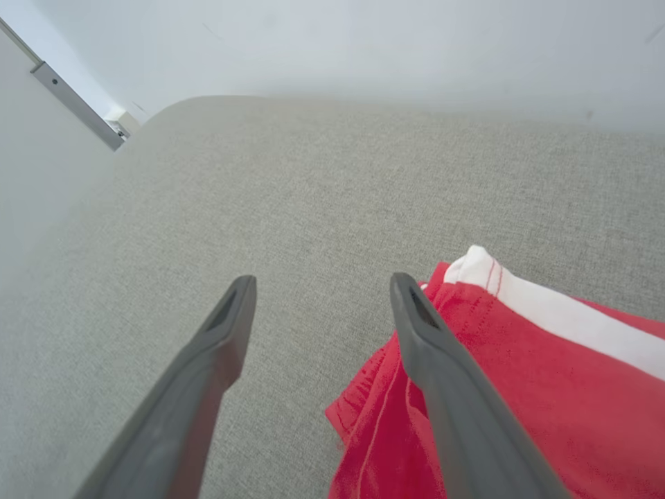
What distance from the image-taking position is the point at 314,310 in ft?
0.736

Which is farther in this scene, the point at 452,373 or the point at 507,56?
the point at 507,56

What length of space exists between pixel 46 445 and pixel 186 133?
363 millimetres

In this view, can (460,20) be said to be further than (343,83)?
No

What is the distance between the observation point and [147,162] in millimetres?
437

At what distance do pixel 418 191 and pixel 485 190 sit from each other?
0.154 ft

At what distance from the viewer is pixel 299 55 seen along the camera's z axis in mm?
539

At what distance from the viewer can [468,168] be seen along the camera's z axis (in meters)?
0.261

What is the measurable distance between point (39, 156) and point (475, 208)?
110.2 cm

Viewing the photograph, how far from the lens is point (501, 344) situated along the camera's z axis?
13.7cm

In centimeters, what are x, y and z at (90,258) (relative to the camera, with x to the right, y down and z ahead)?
(-25.2, 1.0, 35.3)

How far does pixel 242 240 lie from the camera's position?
0.937 ft

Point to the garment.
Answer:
(514, 388)

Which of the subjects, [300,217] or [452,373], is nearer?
[452,373]

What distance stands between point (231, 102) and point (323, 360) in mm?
409

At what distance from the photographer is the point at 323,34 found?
490mm

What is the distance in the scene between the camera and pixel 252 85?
646mm

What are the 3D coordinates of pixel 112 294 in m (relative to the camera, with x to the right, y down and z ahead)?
(-0.199, 0.041, 0.306)
